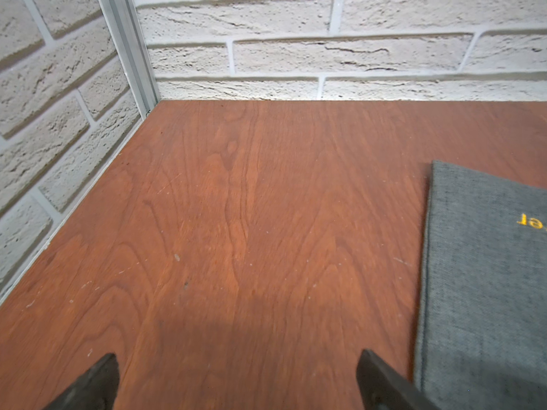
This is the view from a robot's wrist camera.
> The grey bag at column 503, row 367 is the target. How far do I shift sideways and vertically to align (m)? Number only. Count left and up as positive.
-0.152, -0.045
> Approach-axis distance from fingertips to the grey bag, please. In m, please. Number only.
0.027
